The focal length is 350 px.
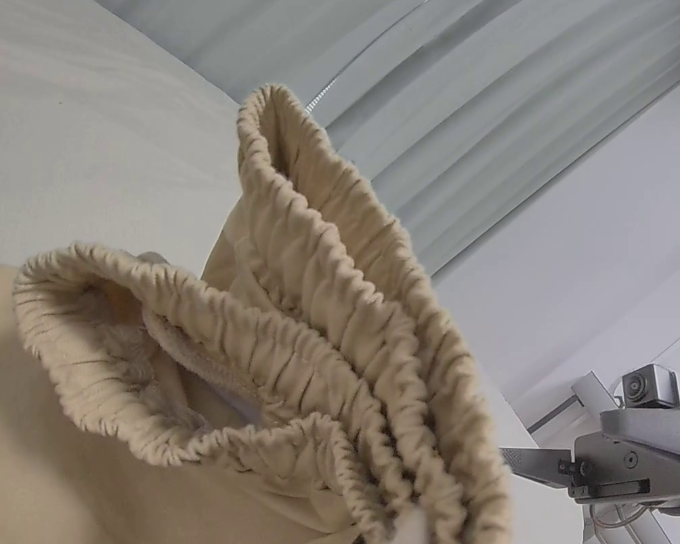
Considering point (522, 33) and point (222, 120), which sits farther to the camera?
point (522, 33)

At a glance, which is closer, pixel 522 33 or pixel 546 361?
pixel 522 33

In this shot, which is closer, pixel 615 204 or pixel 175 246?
pixel 175 246

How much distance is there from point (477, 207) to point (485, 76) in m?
0.74

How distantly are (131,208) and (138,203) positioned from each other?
15 millimetres

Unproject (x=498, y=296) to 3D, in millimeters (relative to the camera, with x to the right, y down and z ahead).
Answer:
(932, 122, 1937)

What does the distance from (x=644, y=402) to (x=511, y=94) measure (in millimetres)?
1601

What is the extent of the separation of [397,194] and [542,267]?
3.255 feet

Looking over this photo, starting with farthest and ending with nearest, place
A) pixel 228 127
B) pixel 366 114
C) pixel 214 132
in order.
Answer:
pixel 366 114 > pixel 228 127 > pixel 214 132

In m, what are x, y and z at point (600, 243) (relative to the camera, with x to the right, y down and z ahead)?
(1.504, -0.235, 1.726)

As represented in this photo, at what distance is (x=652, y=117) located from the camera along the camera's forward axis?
165.8 centimetres

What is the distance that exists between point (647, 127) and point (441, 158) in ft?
4.98

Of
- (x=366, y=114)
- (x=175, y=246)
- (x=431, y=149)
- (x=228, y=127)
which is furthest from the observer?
(x=431, y=149)

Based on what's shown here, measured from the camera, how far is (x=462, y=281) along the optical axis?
2040 mm

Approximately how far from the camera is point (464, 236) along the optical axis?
1.97 meters

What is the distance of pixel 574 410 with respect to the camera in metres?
1.80

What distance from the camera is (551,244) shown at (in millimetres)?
1846

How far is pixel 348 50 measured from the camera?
1100 millimetres

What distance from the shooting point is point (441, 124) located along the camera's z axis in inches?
55.90

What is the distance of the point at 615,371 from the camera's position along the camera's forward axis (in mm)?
1721

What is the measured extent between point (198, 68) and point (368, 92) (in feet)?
1.90

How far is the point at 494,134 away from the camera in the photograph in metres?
1.53

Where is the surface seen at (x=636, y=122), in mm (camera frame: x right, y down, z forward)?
(1795, -1078, 1707)
